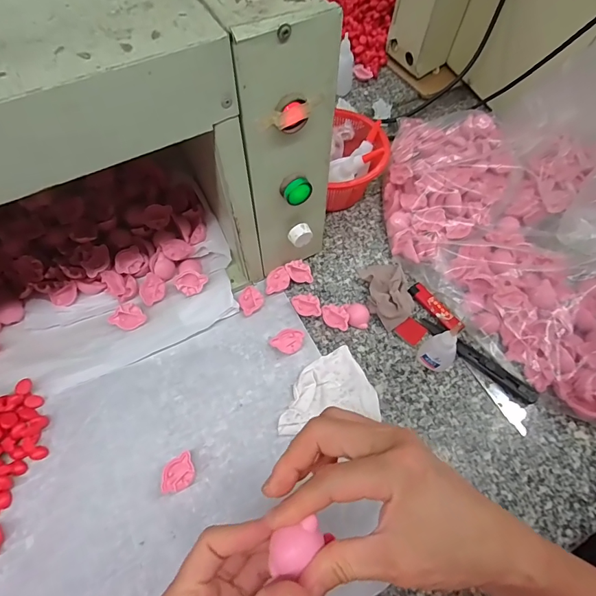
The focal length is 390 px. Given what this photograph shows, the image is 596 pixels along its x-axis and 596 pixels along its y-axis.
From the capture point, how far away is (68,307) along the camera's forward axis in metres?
0.451

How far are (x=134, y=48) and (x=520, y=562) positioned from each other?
35.4cm

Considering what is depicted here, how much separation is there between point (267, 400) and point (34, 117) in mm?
312

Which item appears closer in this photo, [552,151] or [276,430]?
[276,430]

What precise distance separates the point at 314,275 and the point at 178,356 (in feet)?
0.622

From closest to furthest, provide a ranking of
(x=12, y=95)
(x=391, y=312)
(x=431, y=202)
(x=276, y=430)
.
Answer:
(x=12, y=95) → (x=276, y=430) → (x=391, y=312) → (x=431, y=202)

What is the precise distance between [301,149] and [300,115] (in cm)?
3.5

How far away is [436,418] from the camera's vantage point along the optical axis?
412 mm

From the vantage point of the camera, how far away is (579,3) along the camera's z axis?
48.7 cm

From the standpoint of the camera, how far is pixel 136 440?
1.300 ft

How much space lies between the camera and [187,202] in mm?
482

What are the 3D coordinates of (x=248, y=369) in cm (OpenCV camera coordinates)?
(-5.4, 7.9, 43.7)

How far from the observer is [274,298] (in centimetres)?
48.1

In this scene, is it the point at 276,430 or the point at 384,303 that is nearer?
the point at 276,430

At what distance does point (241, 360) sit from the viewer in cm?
44.1

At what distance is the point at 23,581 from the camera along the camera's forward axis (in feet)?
1.113

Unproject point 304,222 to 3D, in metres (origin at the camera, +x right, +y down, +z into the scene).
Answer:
(0.007, -0.085, 0.440)

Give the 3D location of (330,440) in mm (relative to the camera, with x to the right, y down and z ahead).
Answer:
(18, 80, 221)

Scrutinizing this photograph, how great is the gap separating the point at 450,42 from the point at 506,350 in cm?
54.0

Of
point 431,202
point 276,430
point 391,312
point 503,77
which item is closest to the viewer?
point 276,430

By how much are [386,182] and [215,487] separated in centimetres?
42.8

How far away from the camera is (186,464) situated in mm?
376

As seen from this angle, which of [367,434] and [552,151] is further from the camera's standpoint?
[552,151]
